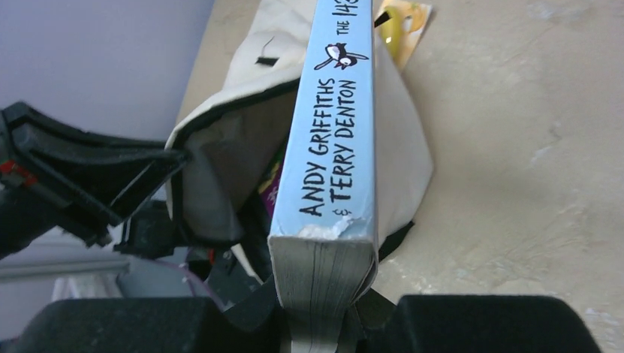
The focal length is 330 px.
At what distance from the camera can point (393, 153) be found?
0.308 metres

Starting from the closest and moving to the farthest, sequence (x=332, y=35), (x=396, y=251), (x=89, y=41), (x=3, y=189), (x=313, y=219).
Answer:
(x=313, y=219)
(x=332, y=35)
(x=3, y=189)
(x=396, y=251)
(x=89, y=41)

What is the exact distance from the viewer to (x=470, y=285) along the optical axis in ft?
1.002

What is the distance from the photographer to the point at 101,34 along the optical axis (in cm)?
61.0

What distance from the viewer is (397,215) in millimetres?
324

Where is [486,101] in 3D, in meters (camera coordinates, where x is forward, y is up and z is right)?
(0.315, 0.074, 0.172)

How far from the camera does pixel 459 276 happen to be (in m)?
0.313

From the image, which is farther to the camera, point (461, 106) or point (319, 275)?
point (461, 106)

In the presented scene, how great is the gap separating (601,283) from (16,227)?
1.404ft

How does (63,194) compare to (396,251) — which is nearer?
(63,194)

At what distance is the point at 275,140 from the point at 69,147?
226 mm

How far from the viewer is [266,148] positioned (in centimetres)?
40.5

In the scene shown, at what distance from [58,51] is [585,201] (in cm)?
78.2

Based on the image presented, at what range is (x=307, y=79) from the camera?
92 millimetres

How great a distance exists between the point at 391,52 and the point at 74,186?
33.8cm

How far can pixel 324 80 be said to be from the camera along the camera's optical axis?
0.298 feet

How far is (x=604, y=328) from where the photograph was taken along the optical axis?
240 mm

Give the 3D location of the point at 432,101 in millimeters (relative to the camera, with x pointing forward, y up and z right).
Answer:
(351, 81, 132)

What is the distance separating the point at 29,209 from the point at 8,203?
0.011 metres

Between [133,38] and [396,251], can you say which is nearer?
[396,251]

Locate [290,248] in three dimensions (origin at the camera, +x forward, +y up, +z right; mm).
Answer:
(65, -14, -4)

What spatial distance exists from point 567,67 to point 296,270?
0.324m

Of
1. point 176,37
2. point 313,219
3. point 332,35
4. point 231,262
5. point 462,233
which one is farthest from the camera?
point 176,37
